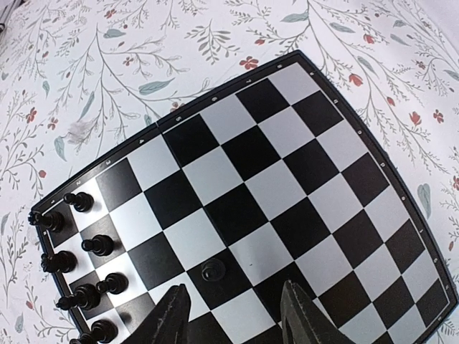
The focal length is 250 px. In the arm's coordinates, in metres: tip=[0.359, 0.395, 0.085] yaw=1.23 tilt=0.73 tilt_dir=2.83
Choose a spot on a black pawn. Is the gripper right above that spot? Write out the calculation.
Black pawn: pixel (101, 245)
Spot straight below the gripper: (236, 276)
Gap right in the image ≈ -0.093 m
Gap up in the image ≈ 0.018 m
Image right, in the arm's axes = (cos(yaw), sin(yaw)) = (cos(1.23), sin(1.23)) = (0.334, 0.942)
Image up, in the arm's axes = (-sin(yaw), cos(yaw)) = (-0.942, 0.334)
Move = gap right × image right + gap up × image up = -0.093 × (0.334, 0.942) + 0.018 × (-0.942, 0.334) = (-0.048, -0.082) m
New position = tip + move = (0.359, 0.395) + (-0.048, -0.082) = (0.311, 0.313) m
Distance to move = √((-0.048)² + (-0.082)²) = 0.095 m
Lined up (within 0.02 m)? 0.095 ≥ 0.02, so no
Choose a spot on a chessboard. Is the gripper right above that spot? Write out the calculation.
Chessboard: pixel (265, 178)
Spot straight below the gripper: (236, 276)
Gap right in the image ≈ 0.022 m
Gap up in the image ≈ 0.064 m
Image right, in the arm's axes = (cos(yaw), sin(yaw)) = (cos(1.23), sin(1.23)) = (0.334, 0.942)
Image up, in the arm's axes = (-sin(yaw), cos(yaw)) = (-0.942, 0.334)
Move = gap right × image right + gap up × image up = 0.022 × (0.334, 0.942) + 0.064 × (-0.942, 0.334) = (-0.053, 0.042) m
New position = tip + move = (0.359, 0.395) + (-0.053, 0.042) = (0.306, 0.437) m
Distance to move = √((-0.053)² + 0.042²) = 0.068 m
Lined up (within 0.02 m)? 0.068 ≥ 0.02, so no
